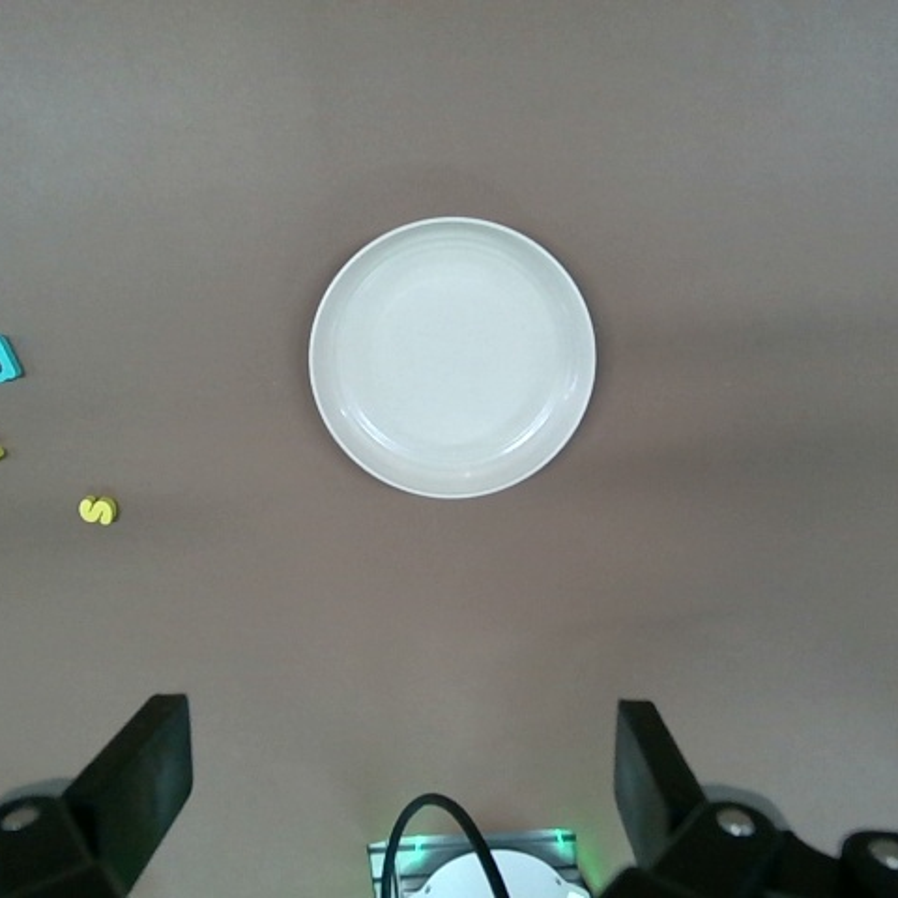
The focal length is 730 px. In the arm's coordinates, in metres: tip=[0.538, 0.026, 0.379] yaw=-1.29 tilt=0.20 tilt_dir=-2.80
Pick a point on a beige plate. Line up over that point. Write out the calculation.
Beige plate: at (453, 356)
Going straight down, the gripper lands at: (429, 372)
Gap right in the image ≈ 0.017 m
Gap up in the image ≈ 0.011 m
Image right, in the arm's axes = (cos(yaw), sin(yaw)) = (cos(-1.29), sin(-1.29)) = (0.277, -0.961)
Image up, in the arm's axes = (-sin(yaw), cos(yaw)) = (0.961, 0.277)
Move = gap right × image right + gap up × image up = 0.017 × (0.277, -0.961) + 0.011 × (0.961, 0.277) = (0.015, -0.013) m
Target = tip + move = (0.538, 0.026) + (0.015, -0.013) = (0.553, 0.013) m
Distance to move = √(0.015² + (-0.013)²) = 0.01985 m
Already lined up (within 0.02 m)? 0.01985 < 0.02, so yes
